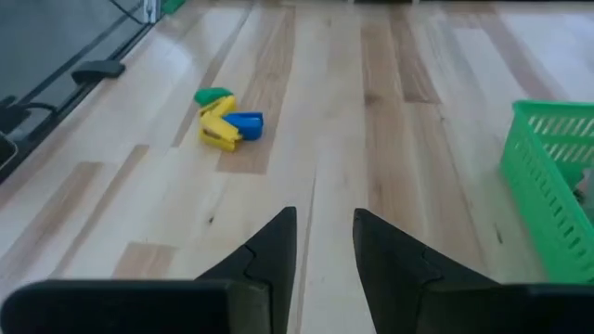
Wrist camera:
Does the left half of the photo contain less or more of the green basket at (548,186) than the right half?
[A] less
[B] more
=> [A] less
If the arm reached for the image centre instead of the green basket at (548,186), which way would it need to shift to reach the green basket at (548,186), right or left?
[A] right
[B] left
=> [A] right
